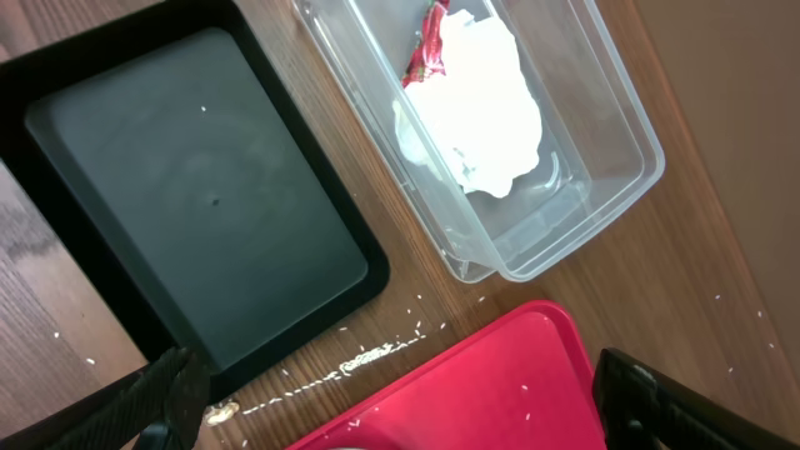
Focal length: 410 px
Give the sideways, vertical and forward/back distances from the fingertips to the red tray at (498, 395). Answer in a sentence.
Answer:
The three-part move needed to put the fingertips on the red tray at (498, 395) is 9.8 cm to the right, 25.9 cm down and 21.9 cm forward.
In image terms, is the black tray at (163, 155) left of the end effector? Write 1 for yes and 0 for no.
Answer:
1
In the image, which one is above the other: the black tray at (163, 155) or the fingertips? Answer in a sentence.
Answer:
In the image, the black tray at (163, 155) is above the fingertips.
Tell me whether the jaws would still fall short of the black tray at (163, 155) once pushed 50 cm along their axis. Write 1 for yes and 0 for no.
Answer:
0
